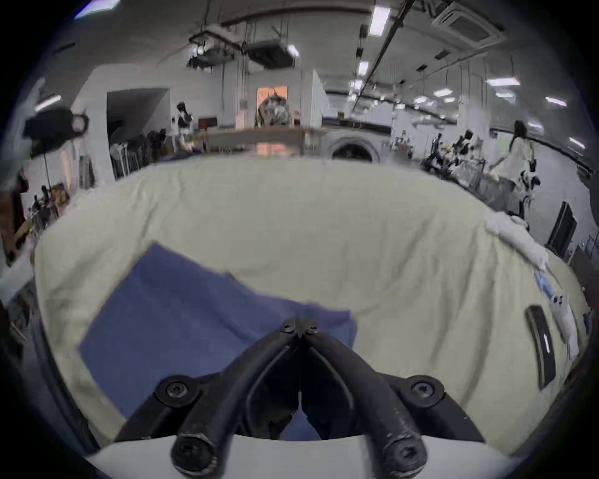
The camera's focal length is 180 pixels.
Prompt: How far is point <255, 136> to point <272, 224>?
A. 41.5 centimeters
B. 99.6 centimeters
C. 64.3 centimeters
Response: B.

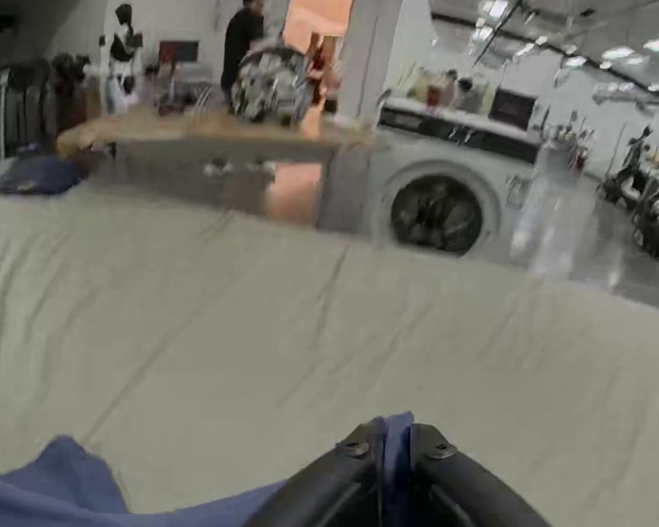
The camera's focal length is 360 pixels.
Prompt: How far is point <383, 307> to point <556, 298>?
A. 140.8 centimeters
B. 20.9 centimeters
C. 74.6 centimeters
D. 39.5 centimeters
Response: D.

